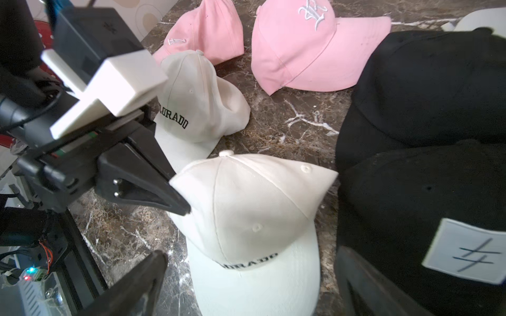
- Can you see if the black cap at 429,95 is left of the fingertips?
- no
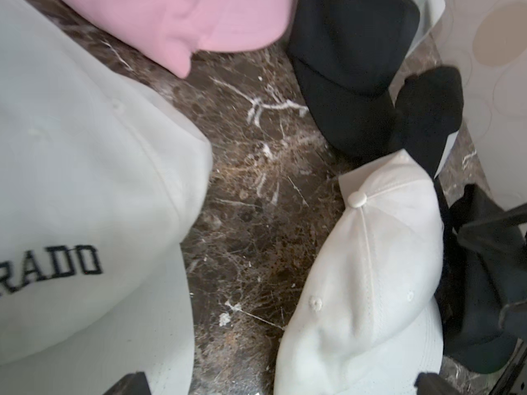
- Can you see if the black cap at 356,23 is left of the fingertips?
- no
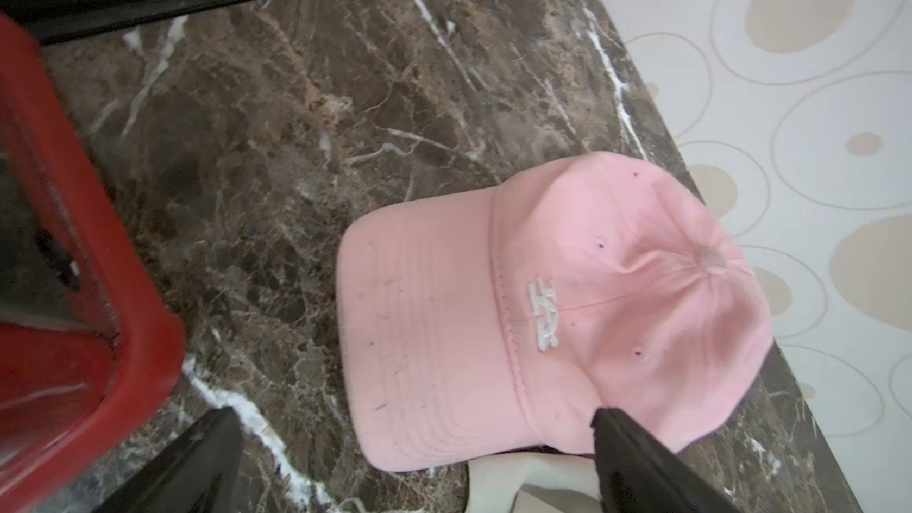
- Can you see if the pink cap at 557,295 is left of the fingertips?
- no
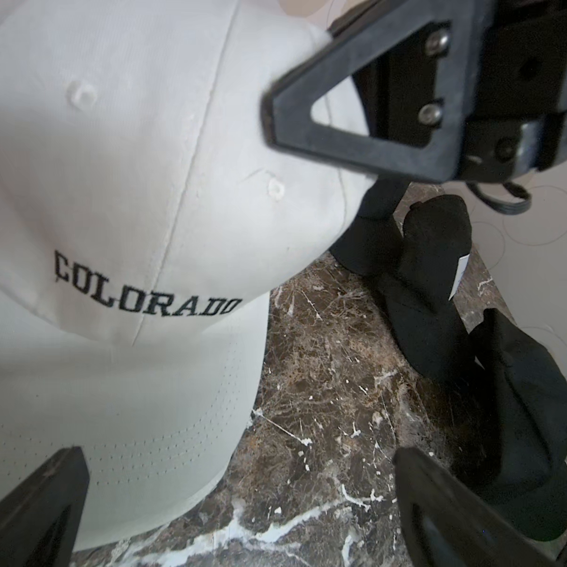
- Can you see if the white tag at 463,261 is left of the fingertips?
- no
